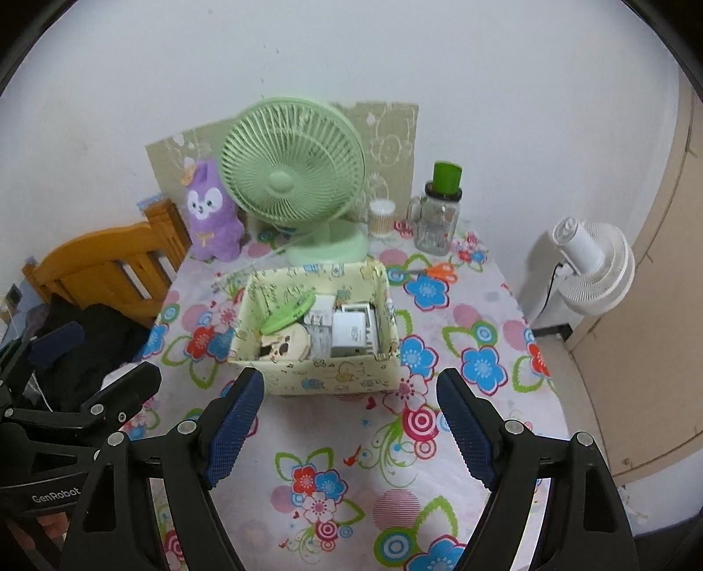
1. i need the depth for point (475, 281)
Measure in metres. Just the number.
0.48
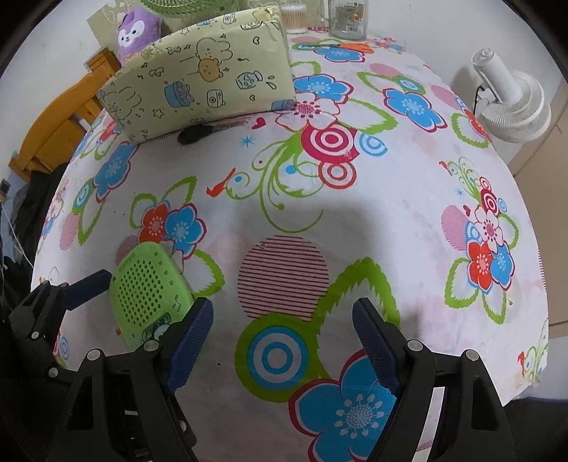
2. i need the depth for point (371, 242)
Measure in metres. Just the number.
0.14
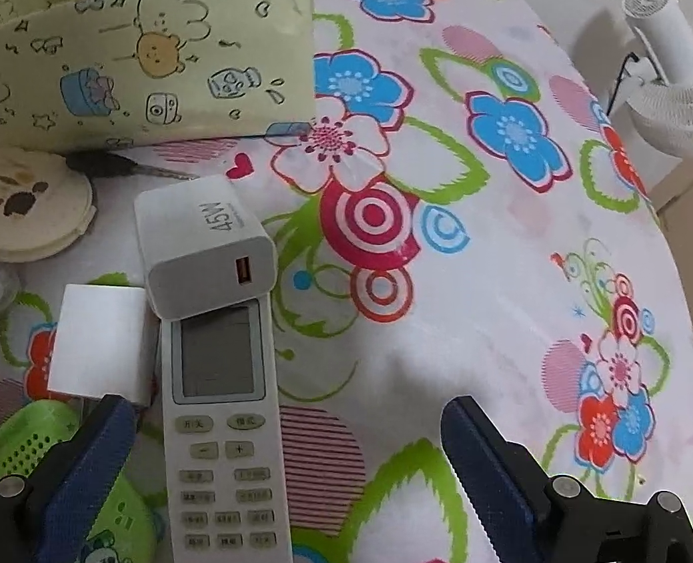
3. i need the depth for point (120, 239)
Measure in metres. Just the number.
0.17
